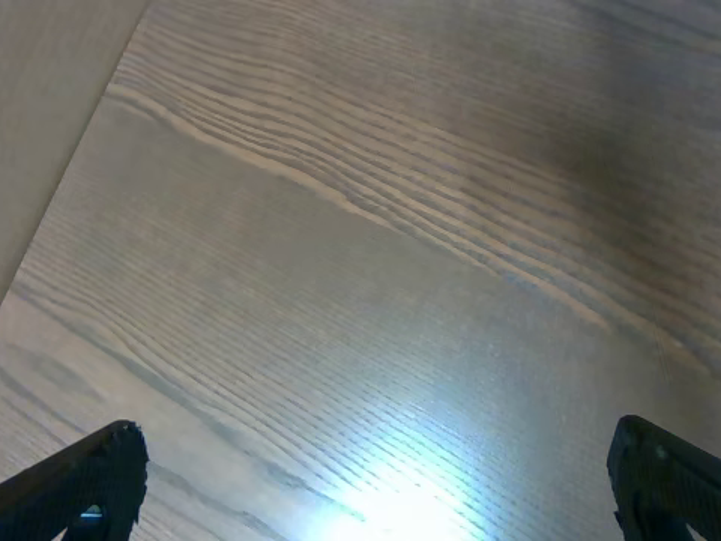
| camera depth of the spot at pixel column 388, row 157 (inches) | 14.2 |
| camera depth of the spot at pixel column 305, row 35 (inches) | 15.4 |
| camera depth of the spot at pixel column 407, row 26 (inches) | 14.6 |
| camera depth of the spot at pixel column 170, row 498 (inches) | 14.5 |
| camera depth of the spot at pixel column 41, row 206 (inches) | 16.9 |
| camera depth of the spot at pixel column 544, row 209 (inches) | 13.0 |
